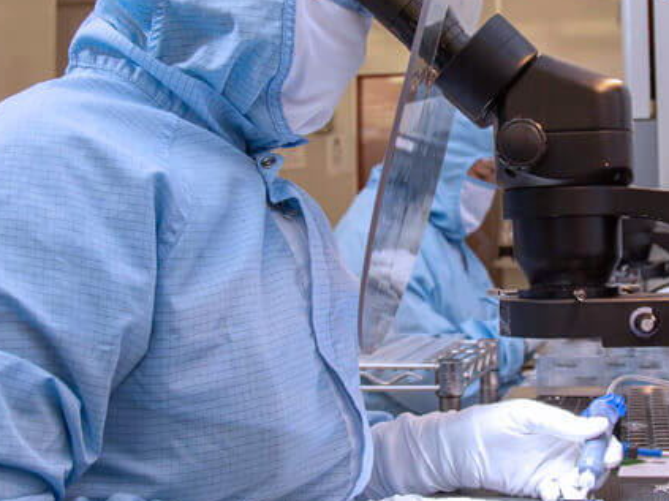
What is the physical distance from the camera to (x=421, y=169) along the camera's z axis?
1.11 metres

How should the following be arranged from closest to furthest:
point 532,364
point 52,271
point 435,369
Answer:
point 52,271 → point 435,369 → point 532,364

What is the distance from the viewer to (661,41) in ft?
10.2

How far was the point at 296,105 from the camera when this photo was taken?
1262mm

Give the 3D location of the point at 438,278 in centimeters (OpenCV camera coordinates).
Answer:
(32, 9, 327)

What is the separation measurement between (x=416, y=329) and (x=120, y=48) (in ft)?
5.90

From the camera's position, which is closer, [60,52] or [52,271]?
[52,271]

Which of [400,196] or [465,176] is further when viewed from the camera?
[465,176]

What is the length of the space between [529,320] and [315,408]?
11.2 inches

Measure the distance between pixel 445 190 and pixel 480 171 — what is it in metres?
0.16

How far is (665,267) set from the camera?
3.17 m

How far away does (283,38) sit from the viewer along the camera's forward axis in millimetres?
1167

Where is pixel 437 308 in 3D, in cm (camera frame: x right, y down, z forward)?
(31, 18, 323)

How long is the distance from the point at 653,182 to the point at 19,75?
534 centimetres

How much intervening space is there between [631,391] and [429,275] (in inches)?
53.0

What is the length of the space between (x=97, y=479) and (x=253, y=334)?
20 centimetres

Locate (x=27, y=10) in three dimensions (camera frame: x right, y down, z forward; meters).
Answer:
(-2.15, -1.69, 7.44)

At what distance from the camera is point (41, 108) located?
1.04 metres

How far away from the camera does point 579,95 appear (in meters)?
0.91

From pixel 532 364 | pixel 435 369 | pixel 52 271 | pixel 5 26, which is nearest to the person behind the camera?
pixel 52 271

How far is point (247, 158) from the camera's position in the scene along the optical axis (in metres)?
1.22

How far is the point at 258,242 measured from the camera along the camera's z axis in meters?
1.13

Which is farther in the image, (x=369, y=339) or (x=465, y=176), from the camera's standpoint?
(x=465, y=176)
